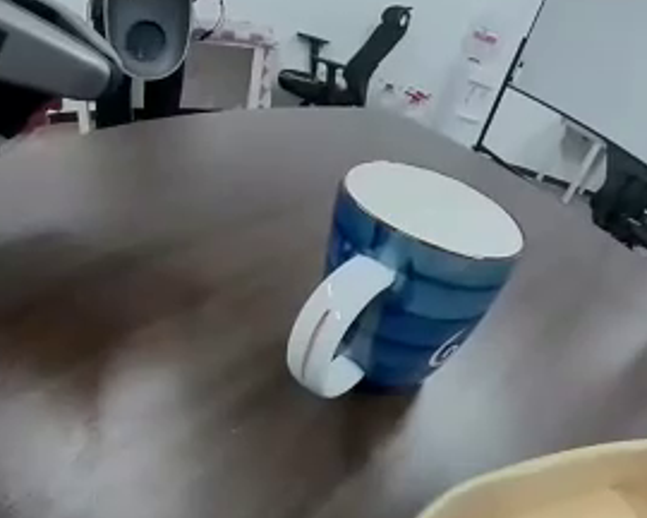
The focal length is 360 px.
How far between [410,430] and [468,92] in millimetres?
3261

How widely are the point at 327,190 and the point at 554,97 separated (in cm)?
215.1

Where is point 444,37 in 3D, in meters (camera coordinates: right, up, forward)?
(0.878, 1.834, 2.739)

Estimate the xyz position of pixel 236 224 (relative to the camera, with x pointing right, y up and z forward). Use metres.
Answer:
(-0.065, 0.027, 0.280)

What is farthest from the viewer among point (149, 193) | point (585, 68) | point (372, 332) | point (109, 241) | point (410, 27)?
point (410, 27)

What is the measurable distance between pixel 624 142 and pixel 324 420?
2008 mm

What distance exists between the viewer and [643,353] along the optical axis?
0.24 meters

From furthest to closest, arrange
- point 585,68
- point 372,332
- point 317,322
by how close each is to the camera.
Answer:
point 585,68 → point 372,332 → point 317,322

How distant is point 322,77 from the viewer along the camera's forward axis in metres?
2.75

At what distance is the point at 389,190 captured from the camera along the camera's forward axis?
136 millimetres

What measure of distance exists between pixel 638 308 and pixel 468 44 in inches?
122.51

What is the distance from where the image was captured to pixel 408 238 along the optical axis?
11.4 cm

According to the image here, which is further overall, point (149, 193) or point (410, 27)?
point (410, 27)

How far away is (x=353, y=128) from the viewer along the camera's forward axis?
0.56 m

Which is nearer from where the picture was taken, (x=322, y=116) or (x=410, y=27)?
(x=322, y=116)

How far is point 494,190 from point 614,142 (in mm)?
1605

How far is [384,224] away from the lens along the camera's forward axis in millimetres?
117

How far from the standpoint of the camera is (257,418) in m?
0.15

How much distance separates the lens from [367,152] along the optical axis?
1.568 feet

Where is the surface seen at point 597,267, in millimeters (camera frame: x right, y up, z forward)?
(326, 5, 363)

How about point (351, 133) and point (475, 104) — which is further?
point (475, 104)

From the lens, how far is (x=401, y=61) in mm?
2815

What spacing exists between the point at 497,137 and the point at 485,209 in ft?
12.31
